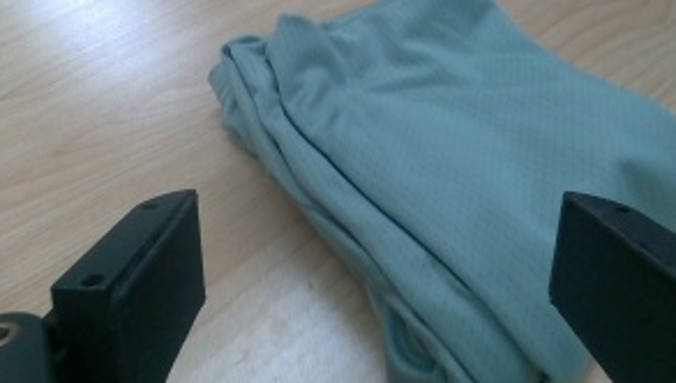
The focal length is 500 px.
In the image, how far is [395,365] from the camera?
146mm

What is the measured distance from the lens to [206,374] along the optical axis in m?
0.17

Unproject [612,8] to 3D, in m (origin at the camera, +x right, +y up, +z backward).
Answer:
(0.150, 0.100, -0.272)

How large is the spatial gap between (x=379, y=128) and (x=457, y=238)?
0.06 metres

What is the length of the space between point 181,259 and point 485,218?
3.65 inches

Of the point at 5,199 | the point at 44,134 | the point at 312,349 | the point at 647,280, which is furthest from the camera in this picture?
the point at 44,134

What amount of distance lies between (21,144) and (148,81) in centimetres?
6.5

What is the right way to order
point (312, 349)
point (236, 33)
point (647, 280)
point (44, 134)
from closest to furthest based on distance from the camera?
point (647, 280) < point (312, 349) < point (44, 134) < point (236, 33)

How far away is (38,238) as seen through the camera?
201mm

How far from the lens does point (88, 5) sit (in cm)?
29.5

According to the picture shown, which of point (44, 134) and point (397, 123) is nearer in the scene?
point (397, 123)

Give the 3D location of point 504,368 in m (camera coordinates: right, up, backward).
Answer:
(0.044, -0.047, -0.134)

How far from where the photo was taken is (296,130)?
0.17m

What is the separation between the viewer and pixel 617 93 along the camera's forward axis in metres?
0.18

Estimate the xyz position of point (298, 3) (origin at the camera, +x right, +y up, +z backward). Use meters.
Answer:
(-0.023, 0.108, -0.286)

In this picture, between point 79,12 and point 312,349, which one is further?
point 79,12

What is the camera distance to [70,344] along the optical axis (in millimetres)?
66

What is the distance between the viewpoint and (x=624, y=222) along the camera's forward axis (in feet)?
0.27

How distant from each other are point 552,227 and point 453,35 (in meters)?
0.10

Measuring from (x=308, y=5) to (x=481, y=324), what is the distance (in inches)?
8.39

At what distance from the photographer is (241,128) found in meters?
0.21

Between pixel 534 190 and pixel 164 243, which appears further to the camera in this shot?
pixel 534 190

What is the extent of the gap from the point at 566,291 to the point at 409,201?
0.06m
